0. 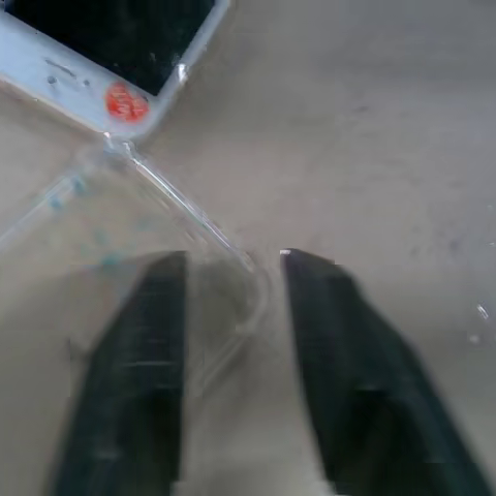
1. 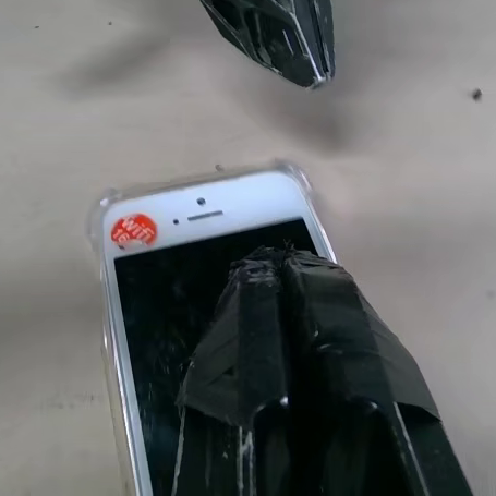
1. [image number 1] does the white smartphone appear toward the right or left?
left
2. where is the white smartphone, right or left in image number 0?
left
